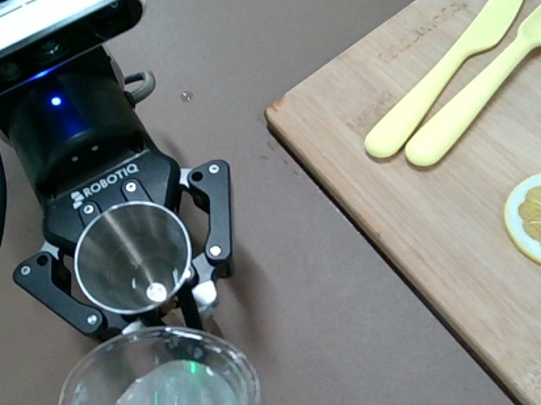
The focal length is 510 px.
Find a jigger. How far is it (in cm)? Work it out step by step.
Position in the image: (130, 256)
Opposite edges: (74, 261), (191, 255)
Span in pixels = sqrt((191 - 74)^2 + (261 - 255)^2) = 117 px
Actual span ≈ 4.6 cm
Depth = focal length * actual span / span in pixels = 510 * 4.6 / 117 = 20.1 cm
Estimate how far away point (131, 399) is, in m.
0.151
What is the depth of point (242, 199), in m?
0.361
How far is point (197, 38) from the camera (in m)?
0.431
